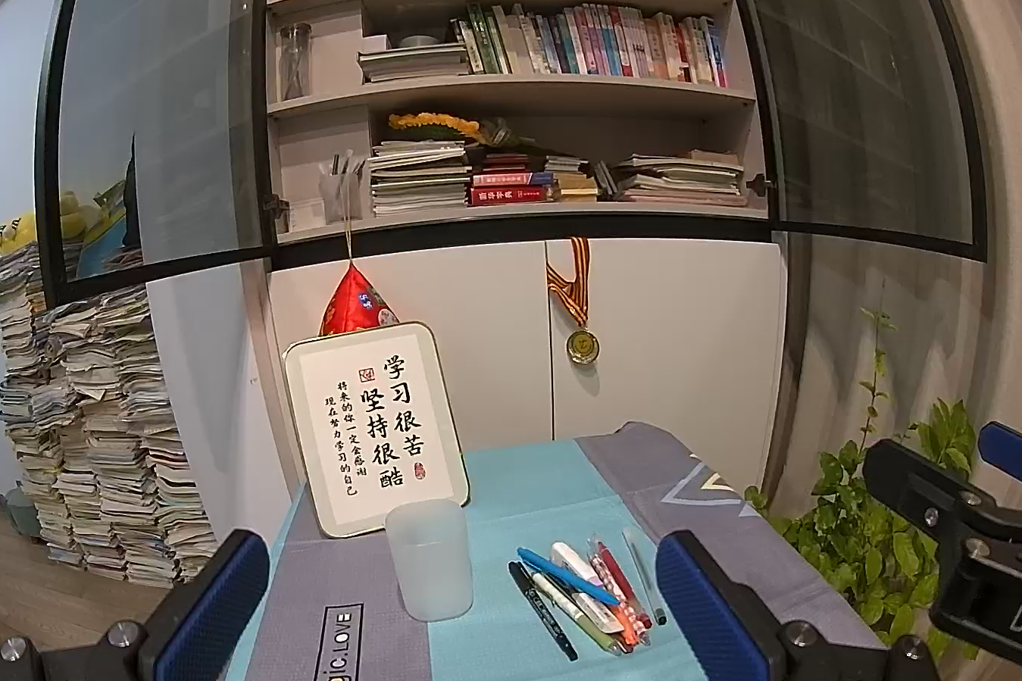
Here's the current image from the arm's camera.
Input: At a 20 centimetres opening, is the frosted white cup seen at (x=438, y=554) narrow enough for the gripper fingers?
[A] No
[B] Yes
Output: [B]
Input: With respect to the blue pen seen at (x=531, y=557), where is the medal seen at (x=573, y=291) in depth from the camera: closer or farther?
[A] closer
[B] farther
Output: [B]
Input: With respect to the camera, is the medal seen at (x=573, y=291) moved farther or closer when it's brought to the frosted white cup seen at (x=438, y=554)?
[A] farther
[B] closer
Output: [B]
Input: Up or down in the image: which way must the medal seen at (x=573, y=291) move to reach the blue pen seen at (x=531, y=557)?
[A] up
[B] down
Output: [B]
Input: Starting from the medal seen at (x=573, y=291), which way in the image do you go to reach the frosted white cup seen at (x=438, y=554): up or down?
[A] up
[B] down
Output: [B]
